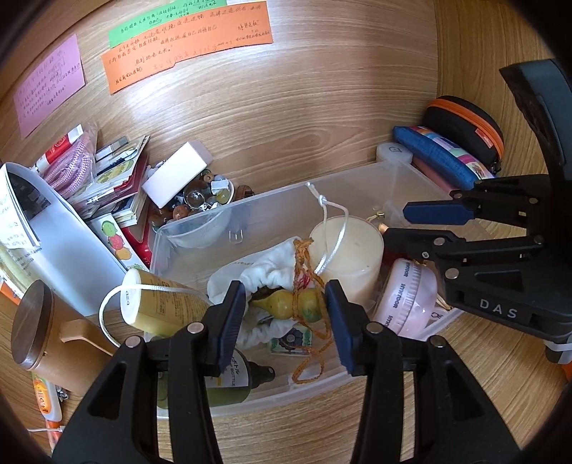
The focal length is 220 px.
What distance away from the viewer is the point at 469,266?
8.0cm

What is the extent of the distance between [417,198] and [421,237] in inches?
3.91

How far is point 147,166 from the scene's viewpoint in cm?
22.3

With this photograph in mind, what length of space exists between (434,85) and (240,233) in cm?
43.9

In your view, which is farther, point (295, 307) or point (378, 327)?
point (295, 307)

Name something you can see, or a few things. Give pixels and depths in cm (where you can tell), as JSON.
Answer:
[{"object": "small gourd charm", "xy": [290, 304], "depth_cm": 12.0}, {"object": "yellow tube", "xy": [157, 303], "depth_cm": 10.0}, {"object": "clear plastic bin", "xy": [411, 171]}, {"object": "cream candle", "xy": [349, 253], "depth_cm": 14.0}, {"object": "pink round case", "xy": [406, 302], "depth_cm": 11.5}, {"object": "white cloth pouch", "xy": [265, 266], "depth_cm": 13.2}]

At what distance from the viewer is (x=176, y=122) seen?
223 mm

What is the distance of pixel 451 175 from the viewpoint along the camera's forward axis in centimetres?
23.3

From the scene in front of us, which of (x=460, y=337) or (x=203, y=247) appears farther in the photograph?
(x=203, y=247)

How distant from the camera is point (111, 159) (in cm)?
16.4

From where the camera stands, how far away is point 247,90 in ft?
0.75

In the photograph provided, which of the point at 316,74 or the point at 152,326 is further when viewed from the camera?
the point at 316,74

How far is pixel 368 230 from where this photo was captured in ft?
0.49

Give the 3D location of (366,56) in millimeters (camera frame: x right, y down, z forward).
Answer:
(117, -256, 230)

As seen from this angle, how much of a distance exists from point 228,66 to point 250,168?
5.75 inches

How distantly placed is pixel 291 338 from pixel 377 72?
1.202 ft

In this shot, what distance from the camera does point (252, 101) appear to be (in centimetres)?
24.0

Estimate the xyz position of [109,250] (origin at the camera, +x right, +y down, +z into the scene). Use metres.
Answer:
(-0.179, 0.019, 0.169)
